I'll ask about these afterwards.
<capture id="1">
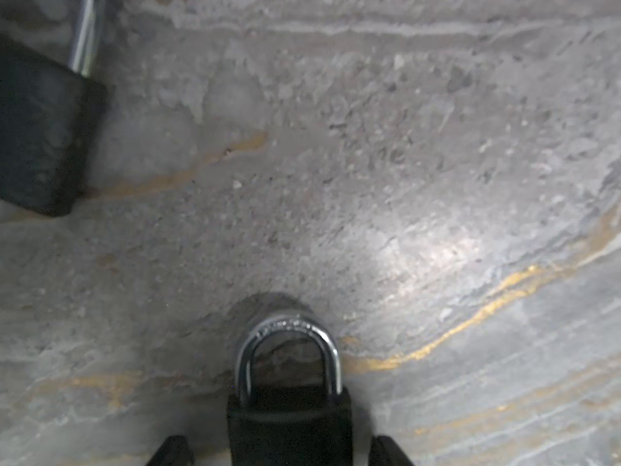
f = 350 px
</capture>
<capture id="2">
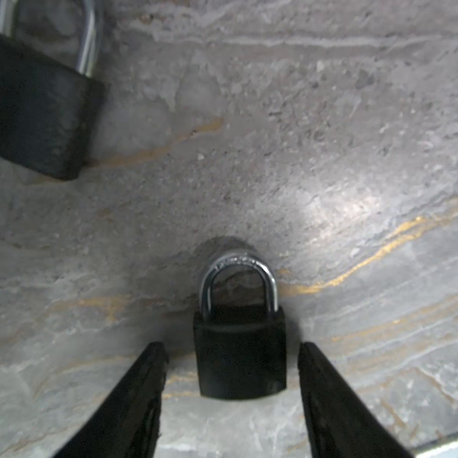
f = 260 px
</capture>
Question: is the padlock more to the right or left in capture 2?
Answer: left

